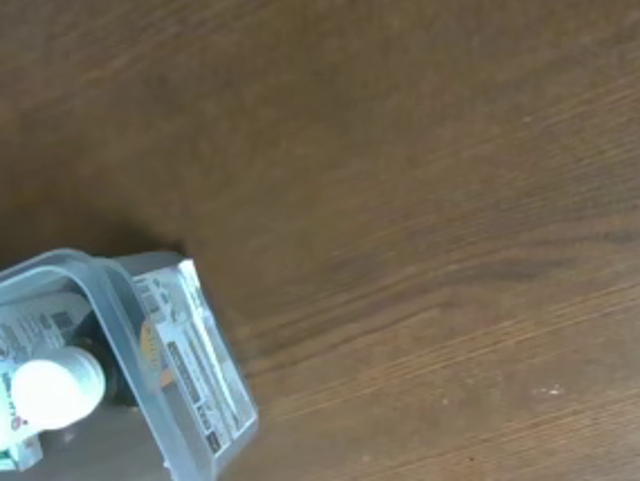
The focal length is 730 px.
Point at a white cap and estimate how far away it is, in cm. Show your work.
Position in the image: (57, 383)
Edges: (16, 408), (102, 370)
Apparent span = √((102 − 16)² + (408 − 370)²) = 94 px
Actual span ≈ 3.6 cm
Distance = focal length × actual span ÷ apparent span = 730 × 3.6 ÷ 94 = 28.0 cm
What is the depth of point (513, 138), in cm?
35.1
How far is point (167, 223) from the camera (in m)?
0.39
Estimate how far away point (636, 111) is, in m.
0.34
